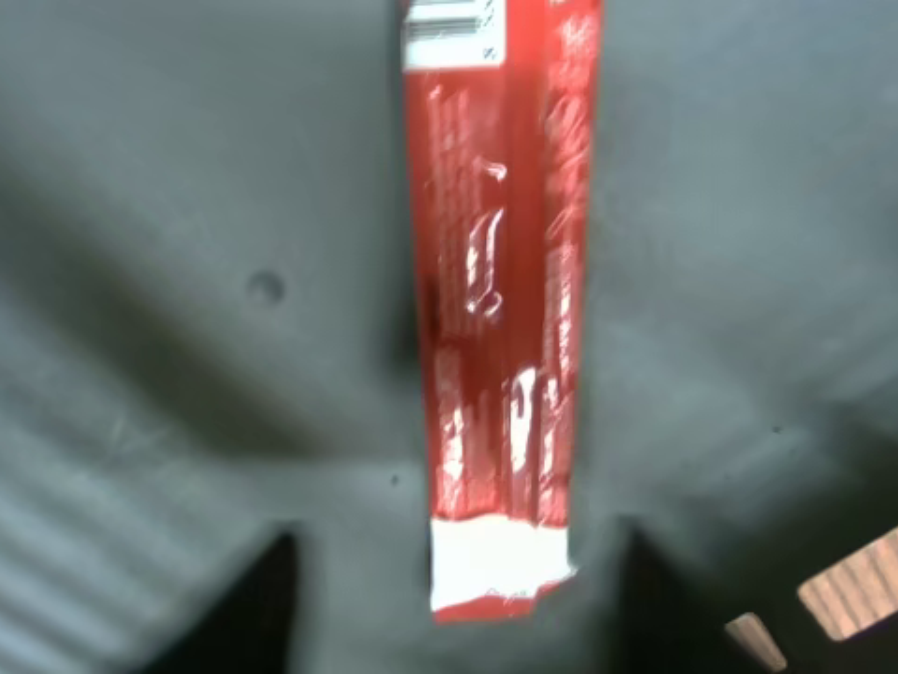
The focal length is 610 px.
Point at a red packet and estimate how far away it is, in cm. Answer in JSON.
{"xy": [500, 55], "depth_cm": 9.0}
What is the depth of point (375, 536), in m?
0.13
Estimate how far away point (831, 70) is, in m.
0.10
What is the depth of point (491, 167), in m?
0.10
